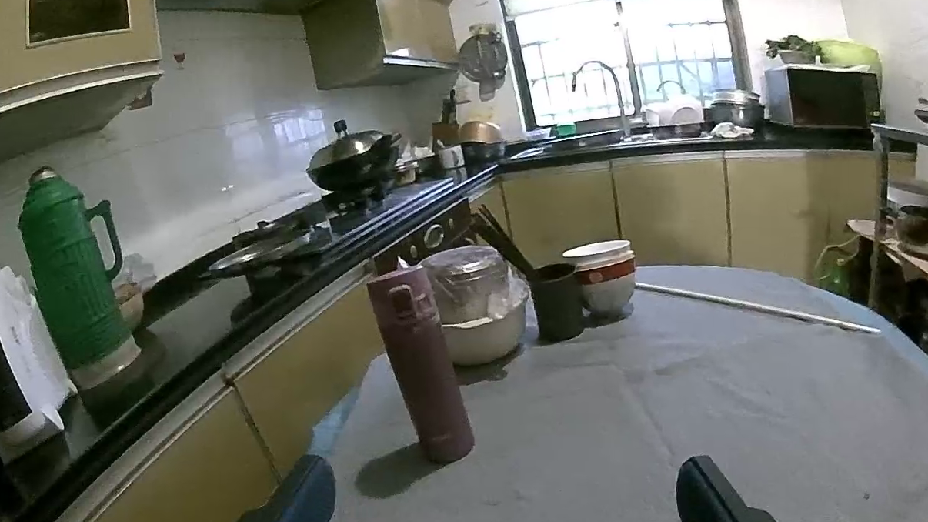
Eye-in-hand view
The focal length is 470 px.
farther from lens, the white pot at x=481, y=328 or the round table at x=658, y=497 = white pot
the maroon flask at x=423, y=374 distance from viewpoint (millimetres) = 466
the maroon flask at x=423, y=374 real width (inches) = 2.2
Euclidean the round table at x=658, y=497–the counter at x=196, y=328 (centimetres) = 68.5
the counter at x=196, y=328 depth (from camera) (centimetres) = 63.2
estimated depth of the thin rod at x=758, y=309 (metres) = 0.674
